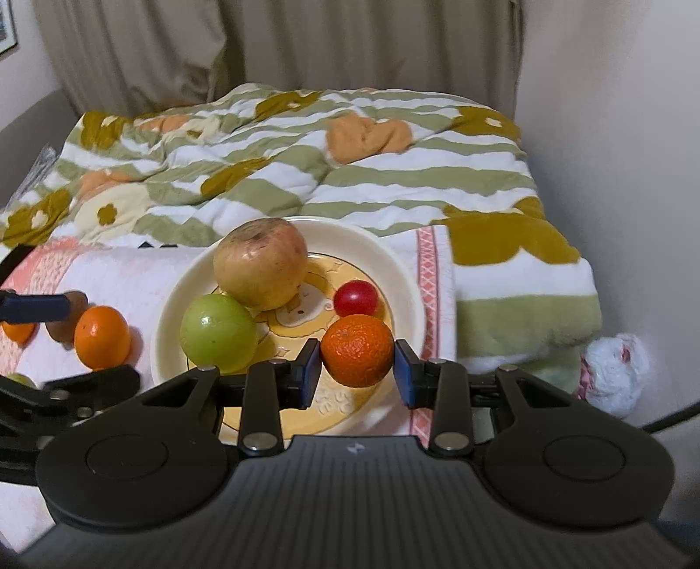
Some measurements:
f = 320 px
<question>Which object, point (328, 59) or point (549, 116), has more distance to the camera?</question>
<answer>Point (328, 59).</answer>
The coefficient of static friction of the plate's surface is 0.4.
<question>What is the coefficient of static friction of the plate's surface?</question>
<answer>The coefficient of static friction of the plate's surface is 0.4.</answer>
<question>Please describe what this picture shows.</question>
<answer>A black gripper holds an orange citrus fruit over a plate with other fruit, while more fruit lies on a cloth to the left and a bed with a striped, floral-patterned quilt stands behind.</answer>
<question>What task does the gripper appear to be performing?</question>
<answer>The gripper appears to be picking up or placing an orange citrus fruit at a plate of fruit.</answer>
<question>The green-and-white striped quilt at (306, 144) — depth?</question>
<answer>71.5 cm.</answer>
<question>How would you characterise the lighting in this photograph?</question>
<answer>Soft, fairly even indoor lighting.</answer>
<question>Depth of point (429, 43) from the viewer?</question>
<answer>101.9 cm.</answer>
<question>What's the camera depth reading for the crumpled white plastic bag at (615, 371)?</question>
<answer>42.5 cm.</answer>
